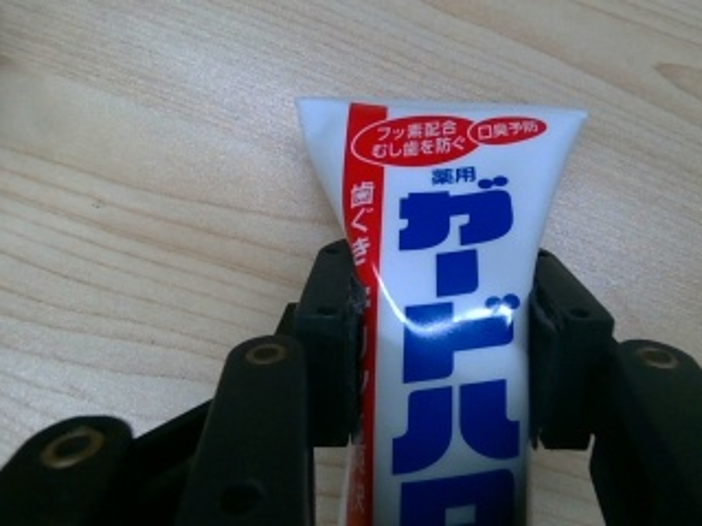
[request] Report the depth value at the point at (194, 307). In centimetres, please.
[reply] 11.5 cm.
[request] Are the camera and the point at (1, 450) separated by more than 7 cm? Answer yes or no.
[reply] Yes.
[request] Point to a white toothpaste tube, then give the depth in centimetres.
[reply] (455, 220), 8.1 cm
